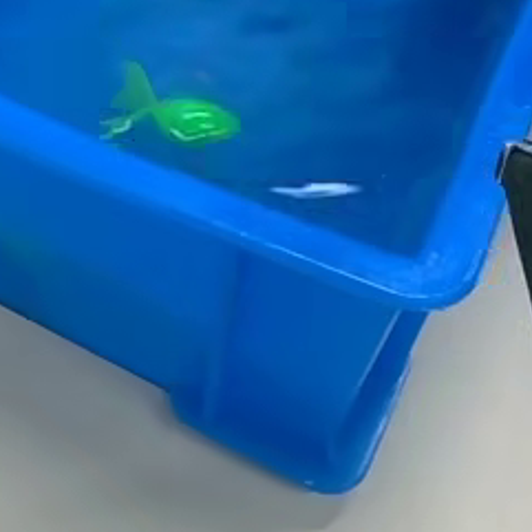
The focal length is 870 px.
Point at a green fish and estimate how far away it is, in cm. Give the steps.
Location: (186, 120)
Opposite edges: (115, 100), (225, 108)
Size in pixels = √((225 − 115)² + (108 − 100)²) = 110 px
True size ≈ 3.4 cm
Distance = focal length × true size ÷ size in pixels = 870 × 3.4 ÷ 110 = 26.9 cm
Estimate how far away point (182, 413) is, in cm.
20.9
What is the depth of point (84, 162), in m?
0.158
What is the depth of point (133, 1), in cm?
29.8
